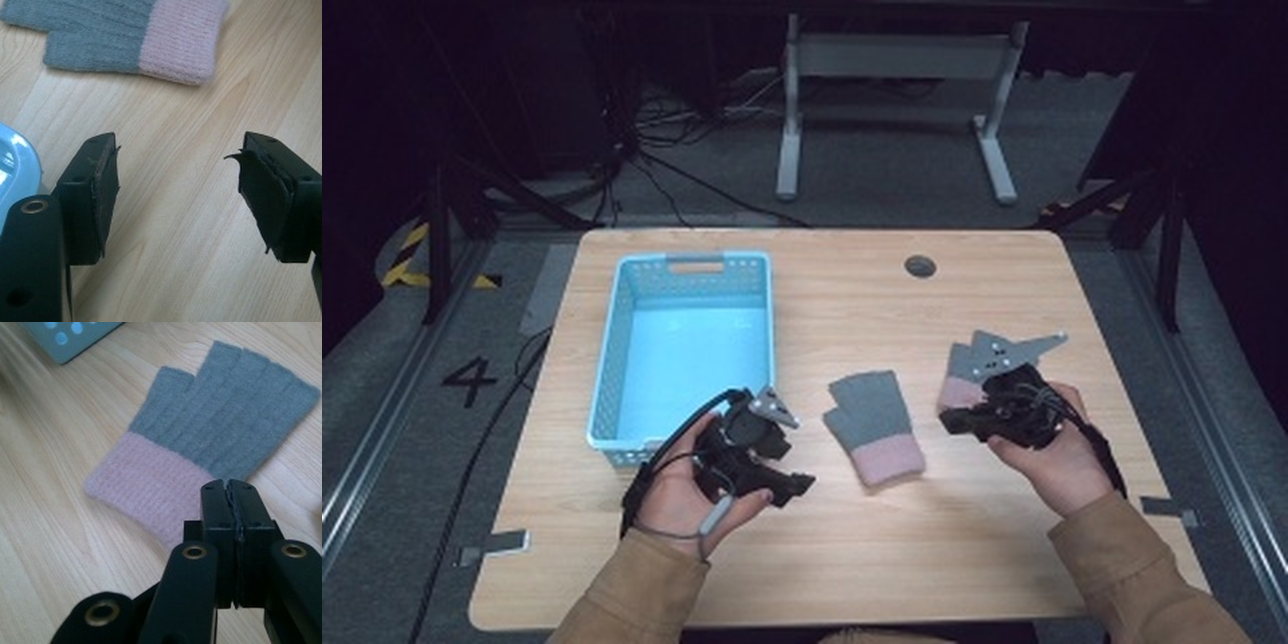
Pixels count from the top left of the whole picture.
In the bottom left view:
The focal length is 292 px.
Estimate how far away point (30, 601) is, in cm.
17.7
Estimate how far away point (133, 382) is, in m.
0.228
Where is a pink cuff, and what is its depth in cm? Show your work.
Location: (145, 489)
Edge pixels: (130, 516), (174, 452)
Size in the image = sqrt((174 - 130)^2 + (516 - 452)^2) = 78 px
True size: about 5.1 cm
Distance from the camera = focal length * true size / size in the image = 292 * 5.1 / 78 = 19.1 cm
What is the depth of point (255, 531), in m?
0.072
